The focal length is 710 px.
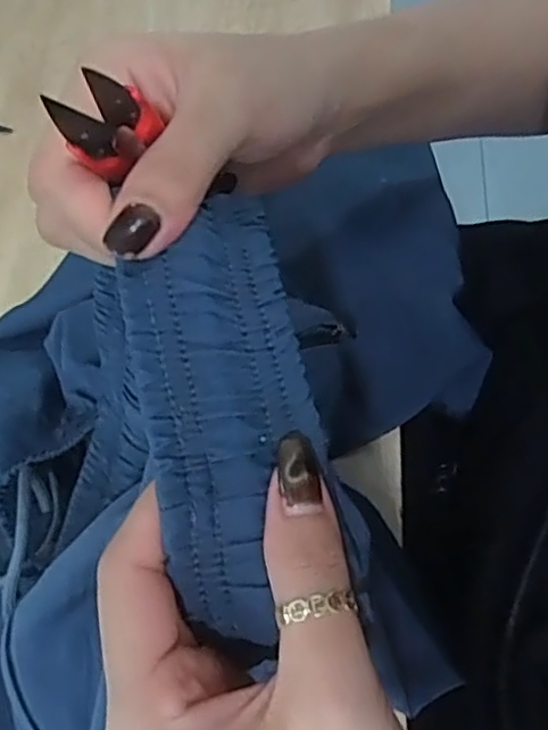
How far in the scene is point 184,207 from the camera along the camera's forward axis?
0.612ft

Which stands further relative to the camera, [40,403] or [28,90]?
[28,90]

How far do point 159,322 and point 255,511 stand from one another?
0.054 m

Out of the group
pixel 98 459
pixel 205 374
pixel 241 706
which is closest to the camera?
pixel 241 706

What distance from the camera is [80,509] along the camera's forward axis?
305mm

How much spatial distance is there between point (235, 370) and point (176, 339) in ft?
0.058

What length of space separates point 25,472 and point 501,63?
0.913 feet

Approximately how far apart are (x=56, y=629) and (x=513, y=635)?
0.212 m

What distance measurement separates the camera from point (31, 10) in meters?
0.532

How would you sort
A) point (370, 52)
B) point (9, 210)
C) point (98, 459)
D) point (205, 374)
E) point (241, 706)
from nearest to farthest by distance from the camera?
1. point (241, 706)
2. point (205, 374)
3. point (370, 52)
4. point (98, 459)
5. point (9, 210)

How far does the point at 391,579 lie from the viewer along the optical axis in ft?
1.235

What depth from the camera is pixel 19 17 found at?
52.9cm

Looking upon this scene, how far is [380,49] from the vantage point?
254 millimetres

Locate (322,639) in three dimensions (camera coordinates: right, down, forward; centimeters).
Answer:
(1.1, 6.1, 16.1)

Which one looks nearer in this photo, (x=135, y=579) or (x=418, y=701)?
(x=135, y=579)

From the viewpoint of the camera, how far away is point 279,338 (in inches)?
7.61

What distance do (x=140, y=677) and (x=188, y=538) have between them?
0.033 meters

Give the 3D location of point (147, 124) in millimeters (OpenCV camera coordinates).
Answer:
(-34, -65, 189)

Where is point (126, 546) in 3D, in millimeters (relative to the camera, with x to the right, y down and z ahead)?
(-36, 44, 174)

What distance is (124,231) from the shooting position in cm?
17.9

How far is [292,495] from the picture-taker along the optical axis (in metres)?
0.177

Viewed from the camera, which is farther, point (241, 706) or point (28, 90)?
point (28, 90)

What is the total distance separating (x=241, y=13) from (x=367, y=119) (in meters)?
0.321
